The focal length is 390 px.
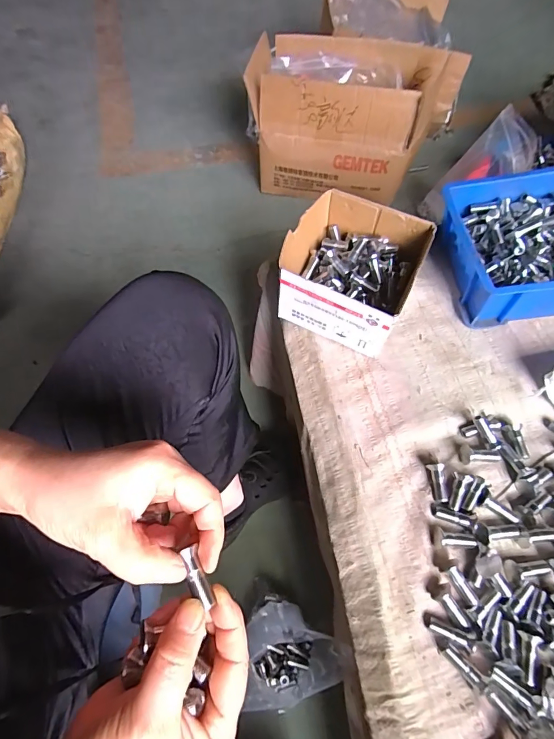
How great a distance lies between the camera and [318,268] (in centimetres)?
48.6

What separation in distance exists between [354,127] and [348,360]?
0.682 m

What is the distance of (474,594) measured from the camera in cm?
33.5

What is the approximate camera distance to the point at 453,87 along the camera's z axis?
3.340 feet

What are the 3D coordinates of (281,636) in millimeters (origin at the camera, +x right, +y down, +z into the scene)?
(6, 364, 536)

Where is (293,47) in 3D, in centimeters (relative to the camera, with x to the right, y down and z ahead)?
(3.9, -77.5, 94.7)

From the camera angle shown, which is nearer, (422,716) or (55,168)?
(422,716)

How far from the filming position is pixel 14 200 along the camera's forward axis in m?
1.065

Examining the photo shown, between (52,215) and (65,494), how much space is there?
1.069 m

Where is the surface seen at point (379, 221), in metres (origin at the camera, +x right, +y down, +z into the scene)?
(0.122, -0.176, 0.467)

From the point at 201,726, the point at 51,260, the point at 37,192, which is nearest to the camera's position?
the point at 201,726

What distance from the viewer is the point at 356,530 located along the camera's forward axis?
14.35 inches

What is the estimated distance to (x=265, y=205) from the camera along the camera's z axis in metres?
1.051

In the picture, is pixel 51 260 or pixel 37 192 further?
pixel 37 192

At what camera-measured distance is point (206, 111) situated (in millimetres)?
1343

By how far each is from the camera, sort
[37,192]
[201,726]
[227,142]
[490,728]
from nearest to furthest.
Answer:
[201,726] < [490,728] < [37,192] < [227,142]

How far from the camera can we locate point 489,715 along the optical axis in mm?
299

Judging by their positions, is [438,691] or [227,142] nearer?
[438,691]

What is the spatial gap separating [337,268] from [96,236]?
79.9 cm

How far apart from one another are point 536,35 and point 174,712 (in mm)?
2204

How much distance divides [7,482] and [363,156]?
0.961 meters

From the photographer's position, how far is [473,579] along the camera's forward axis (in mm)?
340

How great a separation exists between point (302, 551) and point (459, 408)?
0.369 metres
